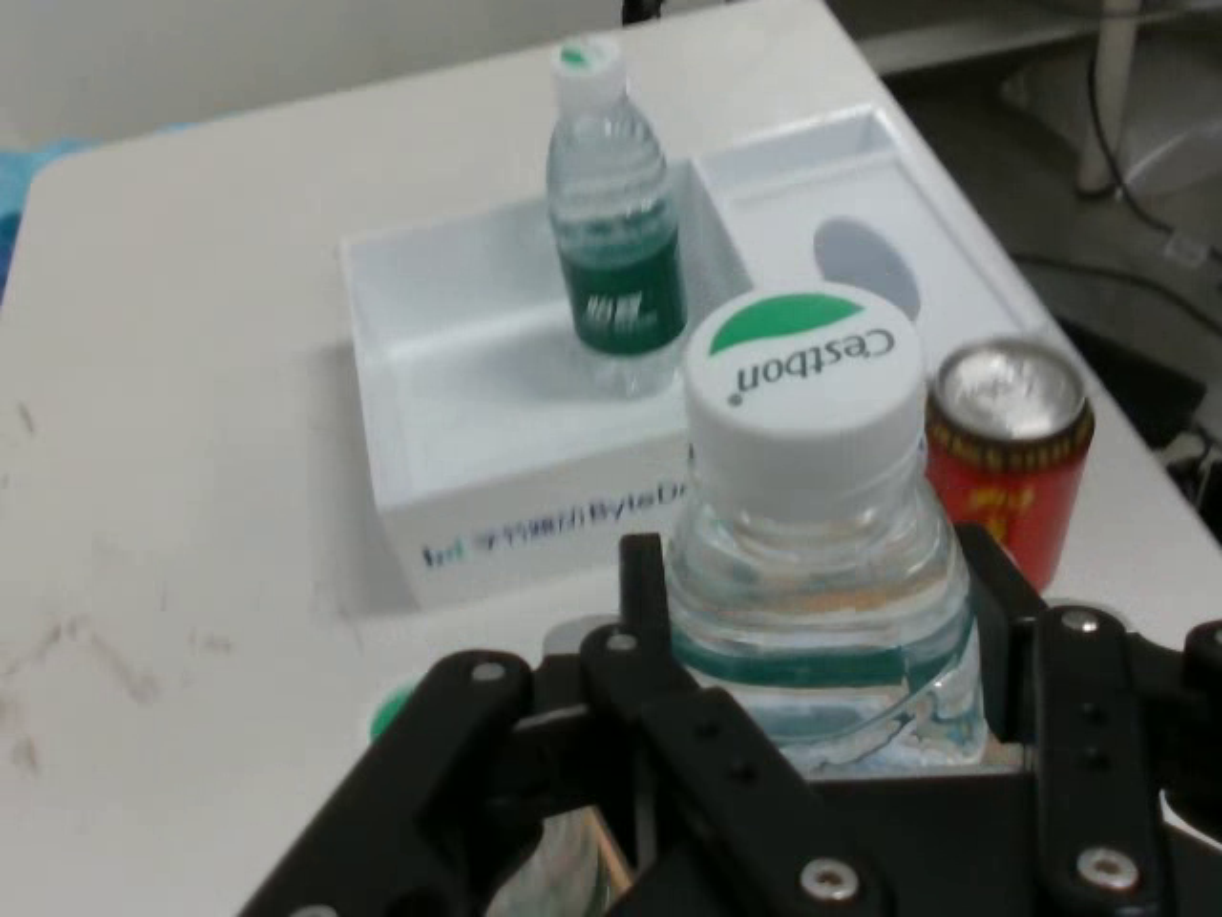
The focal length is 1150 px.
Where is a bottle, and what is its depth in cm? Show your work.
Location: (613, 214)
Endpoints: (554, 229), (672, 204)
Span in pixels = √((672 − 554)² + (229 − 204)²) = 121 px
True span ≈ 5.6 cm
Distance = focal length × true span ÷ span in pixels = 1150 × 5.6 ÷ 121 = 53.2 cm
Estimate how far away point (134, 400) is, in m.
0.660
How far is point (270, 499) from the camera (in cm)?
59.5
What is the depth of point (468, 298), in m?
0.650
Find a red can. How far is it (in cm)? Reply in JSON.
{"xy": [1012, 419], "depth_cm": 42.8}
